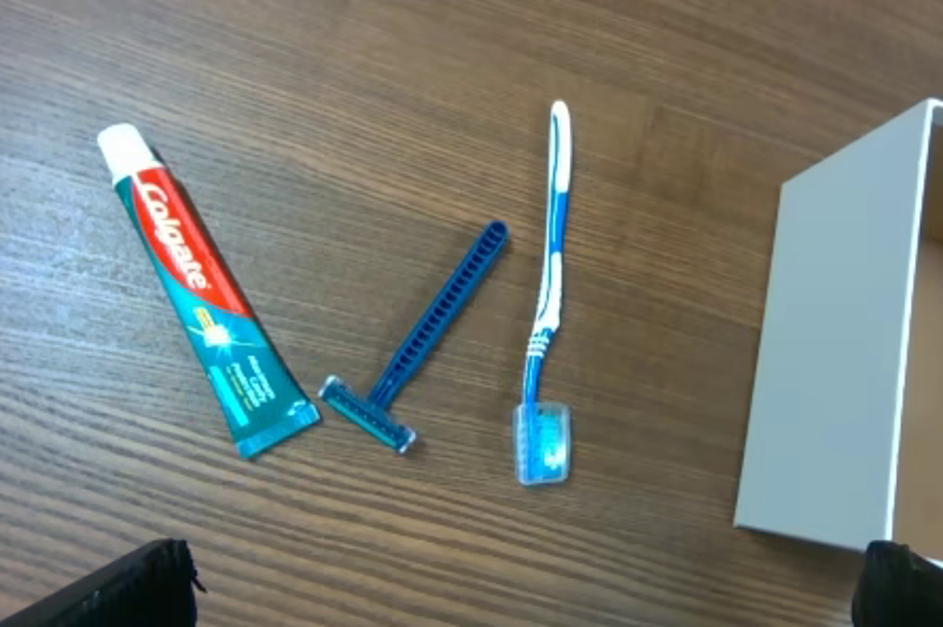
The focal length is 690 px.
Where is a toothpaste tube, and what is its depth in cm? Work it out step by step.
Position in the image: (265, 405)
Endpoints: (125, 124), (282, 439)
Size in the image = sqrt((282 - 125)^2 + (439 - 124)^2) = 352 px
Real size ≈ 14.5 cm
Depth = focal length * real size / size in the image = 690 * 14.5 / 352 = 28.4 cm
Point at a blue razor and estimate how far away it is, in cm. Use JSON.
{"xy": [365, 411], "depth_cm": 29.3}
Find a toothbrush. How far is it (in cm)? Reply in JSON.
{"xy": [539, 416], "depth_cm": 31.4}
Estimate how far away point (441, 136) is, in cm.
33.2
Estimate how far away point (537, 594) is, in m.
0.307
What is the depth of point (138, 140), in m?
0.282
